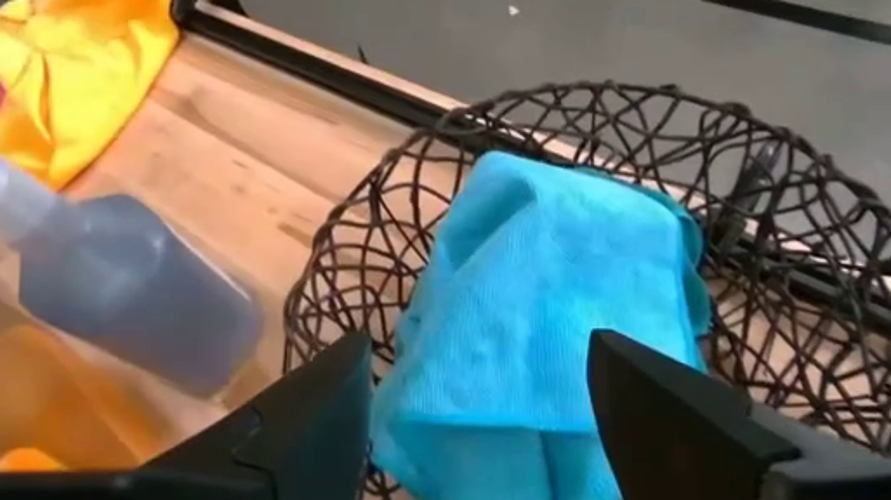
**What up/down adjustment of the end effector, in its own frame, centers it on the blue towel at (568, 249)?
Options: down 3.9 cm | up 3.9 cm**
down 3.9 cm

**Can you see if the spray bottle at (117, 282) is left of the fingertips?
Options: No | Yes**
Yes

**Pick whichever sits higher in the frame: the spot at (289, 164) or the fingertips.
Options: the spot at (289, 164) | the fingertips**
the spot at (289, 164)

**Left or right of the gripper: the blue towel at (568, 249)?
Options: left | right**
right

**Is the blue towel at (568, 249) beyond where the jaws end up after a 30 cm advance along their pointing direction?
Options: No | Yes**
No

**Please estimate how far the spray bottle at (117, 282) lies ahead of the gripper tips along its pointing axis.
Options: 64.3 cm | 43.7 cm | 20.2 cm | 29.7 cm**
20.2 cm

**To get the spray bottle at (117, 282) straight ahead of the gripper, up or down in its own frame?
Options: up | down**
down

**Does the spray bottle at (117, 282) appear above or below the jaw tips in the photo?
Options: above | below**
above

